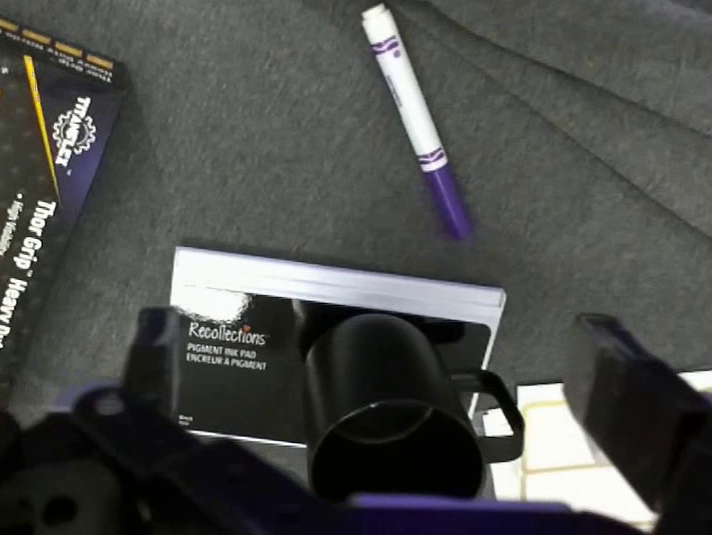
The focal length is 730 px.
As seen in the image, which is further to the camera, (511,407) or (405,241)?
(405,241)

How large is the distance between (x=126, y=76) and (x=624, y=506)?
424 mm

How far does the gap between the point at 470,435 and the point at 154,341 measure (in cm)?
23.7

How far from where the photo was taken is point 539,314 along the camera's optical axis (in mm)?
466

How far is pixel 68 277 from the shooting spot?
0.42 meters

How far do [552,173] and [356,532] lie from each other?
0.38 metres

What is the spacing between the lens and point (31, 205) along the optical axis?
34.2 centimetres

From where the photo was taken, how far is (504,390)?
15.77 inches

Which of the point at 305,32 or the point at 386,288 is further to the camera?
the point at 386,288

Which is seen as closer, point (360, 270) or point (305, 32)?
point (305, 32)

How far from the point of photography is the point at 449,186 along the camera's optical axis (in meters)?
0.42

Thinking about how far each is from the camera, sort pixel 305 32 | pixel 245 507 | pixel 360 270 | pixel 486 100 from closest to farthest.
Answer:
pixel 245 507 < pixel 305 32 < pixel 486 100 < pixel 360 270

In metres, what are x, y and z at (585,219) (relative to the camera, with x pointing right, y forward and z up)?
(0.129, 0.446, 0.028)

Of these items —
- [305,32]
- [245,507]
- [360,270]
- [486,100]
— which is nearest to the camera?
[245,507]

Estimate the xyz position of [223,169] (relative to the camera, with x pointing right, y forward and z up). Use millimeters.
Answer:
(-76, 410, 56)

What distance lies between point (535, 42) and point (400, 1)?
7.2cm

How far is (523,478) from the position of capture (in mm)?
509

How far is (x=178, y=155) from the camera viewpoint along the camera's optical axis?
0.40 meters

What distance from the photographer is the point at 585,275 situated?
18.08 inches

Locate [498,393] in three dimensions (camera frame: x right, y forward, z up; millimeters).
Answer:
(73, 401, -66)

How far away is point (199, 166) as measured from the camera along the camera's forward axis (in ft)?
1.34

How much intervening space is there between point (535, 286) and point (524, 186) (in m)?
0.06

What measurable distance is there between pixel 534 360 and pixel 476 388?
0.257ft
